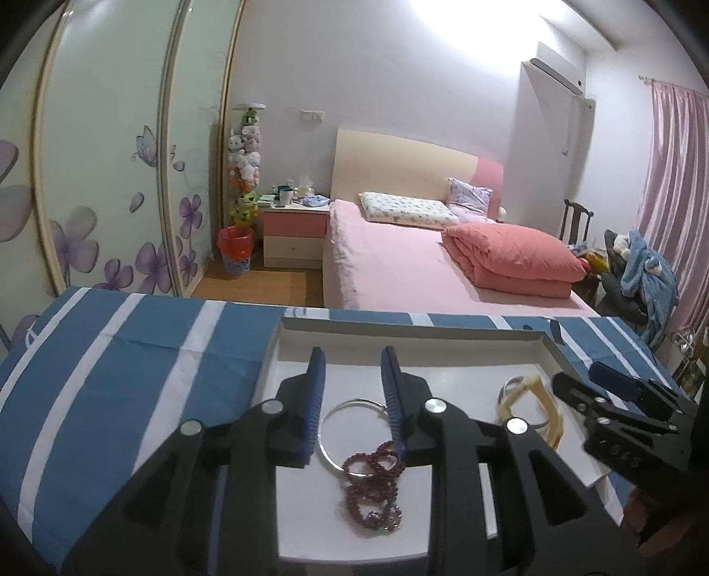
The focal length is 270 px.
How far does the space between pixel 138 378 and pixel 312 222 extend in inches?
66.12

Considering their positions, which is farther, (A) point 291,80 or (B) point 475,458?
(A) point 291,80

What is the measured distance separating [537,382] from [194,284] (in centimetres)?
182.6

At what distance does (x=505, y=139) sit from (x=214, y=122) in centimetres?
239.2

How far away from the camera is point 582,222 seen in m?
1.934

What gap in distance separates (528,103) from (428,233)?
1.828 metres

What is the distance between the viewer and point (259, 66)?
1.434 meters

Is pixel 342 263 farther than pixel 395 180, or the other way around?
pixel 395 180

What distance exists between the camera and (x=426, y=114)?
5.837 ft

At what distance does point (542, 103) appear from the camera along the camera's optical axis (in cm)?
170.0

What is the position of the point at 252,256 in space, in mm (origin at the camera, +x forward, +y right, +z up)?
(1969, -772, 246)

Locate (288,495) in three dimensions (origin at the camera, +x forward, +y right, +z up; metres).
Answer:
(0.138, -0.043, -0.137)

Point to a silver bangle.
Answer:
(350, 437)

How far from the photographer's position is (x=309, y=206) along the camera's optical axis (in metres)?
1.784

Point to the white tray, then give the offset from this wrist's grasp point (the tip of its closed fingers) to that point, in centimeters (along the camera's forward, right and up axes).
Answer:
(412, 330), offset (14.0, 6.0, -0.8)

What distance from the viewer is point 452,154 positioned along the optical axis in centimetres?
189.8

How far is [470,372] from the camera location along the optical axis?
26.0cm

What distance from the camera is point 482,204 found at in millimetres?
1989

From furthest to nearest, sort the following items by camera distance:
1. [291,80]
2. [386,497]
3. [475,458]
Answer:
[291,80] > [386,497] > [475,458]
